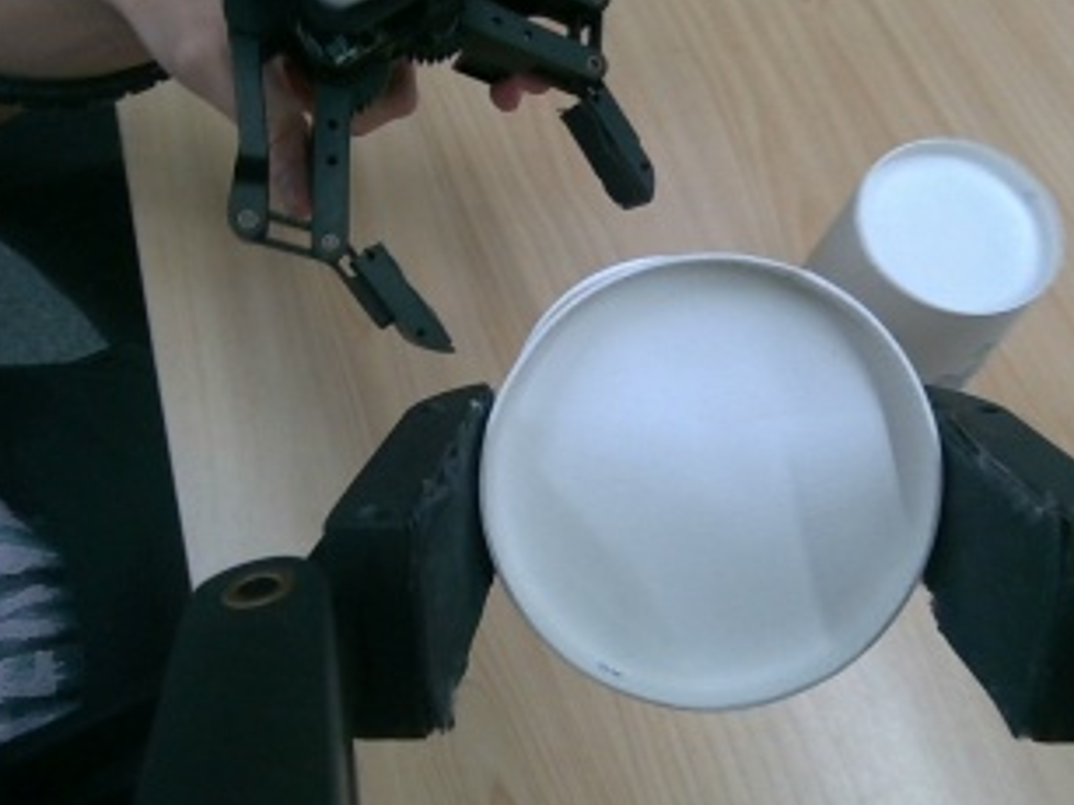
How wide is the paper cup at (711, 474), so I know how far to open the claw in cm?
~5.3 centimeters.
